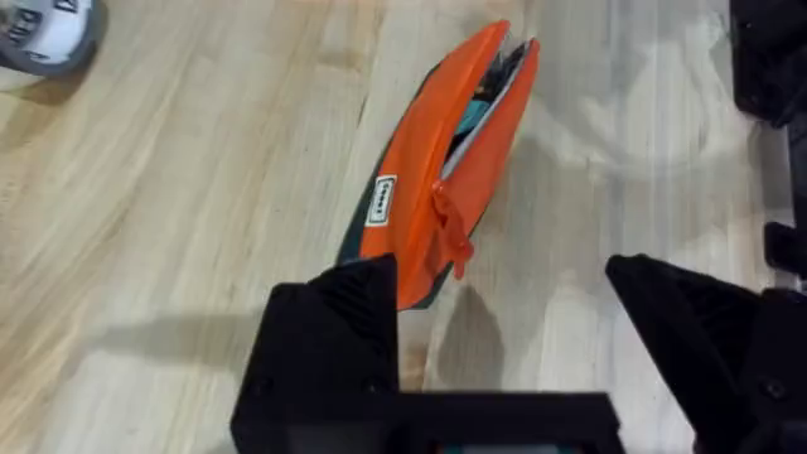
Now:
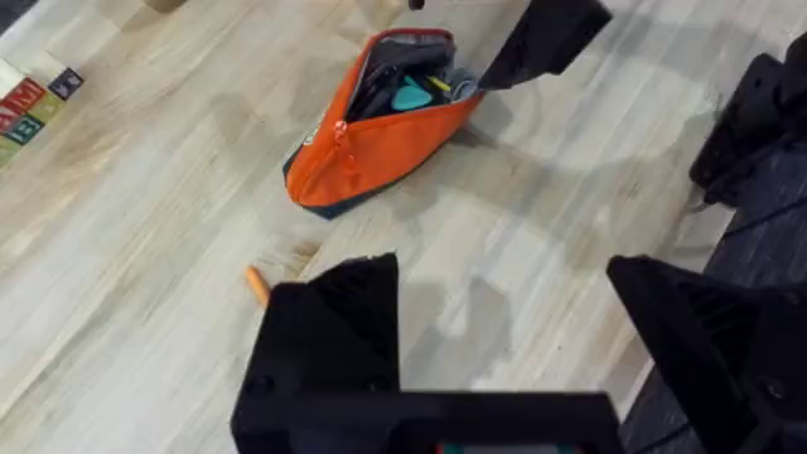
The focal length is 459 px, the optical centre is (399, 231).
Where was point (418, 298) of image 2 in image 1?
[565, 359]
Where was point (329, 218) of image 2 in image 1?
[423, 306]
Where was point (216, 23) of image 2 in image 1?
[147, 96]
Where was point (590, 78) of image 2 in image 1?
[609, 34]
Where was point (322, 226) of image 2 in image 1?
[416, 320]
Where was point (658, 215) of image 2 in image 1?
[732, 157]
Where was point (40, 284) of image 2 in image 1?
out of view
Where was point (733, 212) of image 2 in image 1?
[786, 129]
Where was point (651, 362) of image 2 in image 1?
hidden
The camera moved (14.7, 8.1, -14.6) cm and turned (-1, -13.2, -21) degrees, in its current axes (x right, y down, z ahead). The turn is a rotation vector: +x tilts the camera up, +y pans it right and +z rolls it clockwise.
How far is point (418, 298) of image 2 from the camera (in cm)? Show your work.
Match in image 1: (565, 359)
Lens distortion: small
Without the rotation = (565, 359) rotated by (1, 13.2, 21) degrees = (629, 440)
Shift in x = 629 - 418 = 211 px
Pixels from centre = 629 - 399 = 230 px
Depth = (focal length · move right - pixels from centre · move ahead) / shift = (459 · 14.7 - 230 · (-14.6)) / 211 = (6747.3 - (-3358)) / 211 = 10105.3 / 211 = 47.9 cm
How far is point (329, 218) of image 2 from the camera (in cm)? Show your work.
Match in image 1: (423, 306)
Lens distortion: small
Without the rotation = (423, 306) rotated by (1, 13.2, 21) degrees = (501, 324)
Shift in x = 501 - 329 = 172 px
Pixels from centre = 501 - 399 = 102 px
Depth = (focal length · move right - pixels from centre · move ahead) / shift = (459 · 14.7 - 102 · (-14.6)) / 172 = (6747.3 - (-1489.2)) / 172 = 8236.5 / 172 = 47.9 cm
